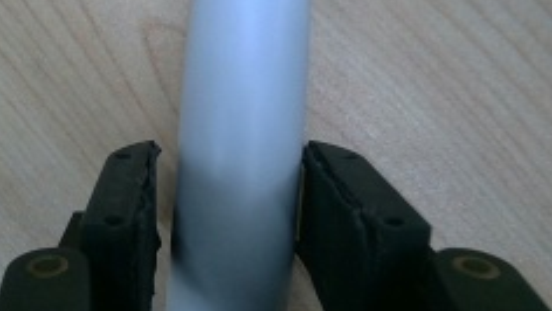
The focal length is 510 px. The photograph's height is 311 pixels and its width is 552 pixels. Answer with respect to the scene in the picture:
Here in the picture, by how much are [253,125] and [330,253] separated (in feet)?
0.077

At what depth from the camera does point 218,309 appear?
0.271 feet

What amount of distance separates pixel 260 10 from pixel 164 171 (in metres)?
0.043

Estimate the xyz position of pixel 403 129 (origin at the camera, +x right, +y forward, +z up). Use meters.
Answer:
(0.027, 0.119, 0.006)

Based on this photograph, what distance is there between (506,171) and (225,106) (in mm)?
72

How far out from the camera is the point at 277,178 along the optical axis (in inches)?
3.29

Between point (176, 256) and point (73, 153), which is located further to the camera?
point (73, 153)

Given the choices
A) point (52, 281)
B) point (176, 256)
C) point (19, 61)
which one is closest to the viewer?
point (52, 281)

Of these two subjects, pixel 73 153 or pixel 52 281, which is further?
pixel 73 153

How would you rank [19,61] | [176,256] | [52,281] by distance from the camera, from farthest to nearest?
[19,61] → [176,256] → [52,281]

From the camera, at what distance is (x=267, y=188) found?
0.083 m

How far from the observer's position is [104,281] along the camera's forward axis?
2.66 inches

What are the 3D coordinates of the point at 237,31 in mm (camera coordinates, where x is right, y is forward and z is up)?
(-6, 80, 20)

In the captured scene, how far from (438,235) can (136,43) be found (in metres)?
0.080

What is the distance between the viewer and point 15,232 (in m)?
0.109

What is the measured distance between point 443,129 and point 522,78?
20mm

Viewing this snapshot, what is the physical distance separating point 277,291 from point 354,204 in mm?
21

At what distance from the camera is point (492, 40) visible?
12.0 centimetres

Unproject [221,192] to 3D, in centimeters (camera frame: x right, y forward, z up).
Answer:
(-0.9, 8.1, -0.6)

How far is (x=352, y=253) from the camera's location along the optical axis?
2.99 inches

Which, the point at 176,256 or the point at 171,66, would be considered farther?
the point at 171,66

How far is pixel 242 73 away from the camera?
8.1 centimetres

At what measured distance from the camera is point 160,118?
0.368 ft
